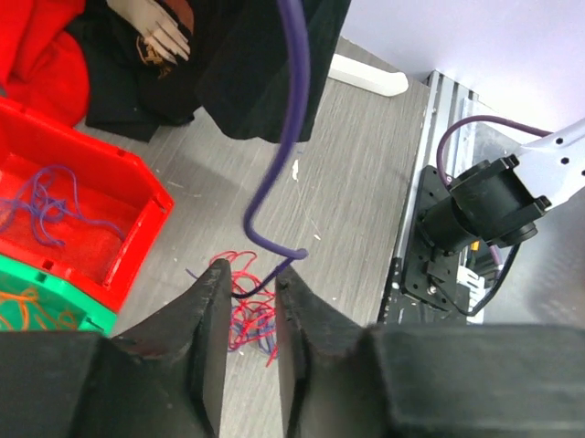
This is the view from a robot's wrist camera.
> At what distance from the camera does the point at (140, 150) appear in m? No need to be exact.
0.42 m
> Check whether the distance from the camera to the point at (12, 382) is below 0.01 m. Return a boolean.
false
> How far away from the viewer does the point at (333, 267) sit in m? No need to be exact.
0.46 m
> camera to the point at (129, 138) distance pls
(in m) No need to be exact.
0.42 m
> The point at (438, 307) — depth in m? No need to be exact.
0.48 m
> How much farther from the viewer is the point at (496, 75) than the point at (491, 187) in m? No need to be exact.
0.26 m
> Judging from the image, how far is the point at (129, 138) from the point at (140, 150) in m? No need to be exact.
0.02 m
